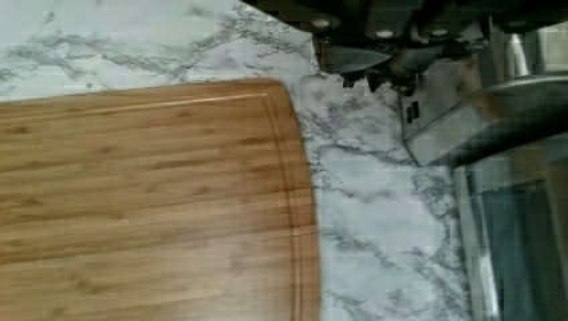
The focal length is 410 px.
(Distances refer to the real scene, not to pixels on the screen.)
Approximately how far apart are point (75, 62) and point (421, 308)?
440 mm

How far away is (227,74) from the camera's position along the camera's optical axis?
0.451 metres

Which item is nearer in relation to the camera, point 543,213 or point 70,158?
point 543,213

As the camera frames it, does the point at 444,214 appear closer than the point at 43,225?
No

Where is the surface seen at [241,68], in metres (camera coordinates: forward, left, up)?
(0.454, 0.053, 0.096)

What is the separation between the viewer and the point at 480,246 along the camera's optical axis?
376 millimetres

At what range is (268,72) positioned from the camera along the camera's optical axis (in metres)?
0.454

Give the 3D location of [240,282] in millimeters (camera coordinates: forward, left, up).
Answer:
(389, 47, -119)

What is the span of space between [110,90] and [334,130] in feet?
0.788

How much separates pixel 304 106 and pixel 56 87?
263 millimetres

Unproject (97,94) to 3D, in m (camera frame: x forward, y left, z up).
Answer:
(0.423, 0.197, 0.063)

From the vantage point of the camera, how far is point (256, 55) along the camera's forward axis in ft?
1.501

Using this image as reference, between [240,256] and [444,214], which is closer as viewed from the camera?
[240,256]

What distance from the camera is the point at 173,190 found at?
0.404 m

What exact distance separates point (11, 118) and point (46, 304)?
0.610 feet

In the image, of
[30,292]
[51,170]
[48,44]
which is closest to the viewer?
[30,292]

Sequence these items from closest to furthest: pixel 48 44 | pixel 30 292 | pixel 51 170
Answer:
1. pixel 30 292
2. pixel 51 170
3. pixel 48 44

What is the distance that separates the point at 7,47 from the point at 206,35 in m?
0.214

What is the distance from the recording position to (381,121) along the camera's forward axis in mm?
450

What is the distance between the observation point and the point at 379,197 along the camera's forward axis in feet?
1.415

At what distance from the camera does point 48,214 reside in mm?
393

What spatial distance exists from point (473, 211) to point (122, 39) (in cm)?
40.2

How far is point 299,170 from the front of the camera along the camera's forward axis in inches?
16.32
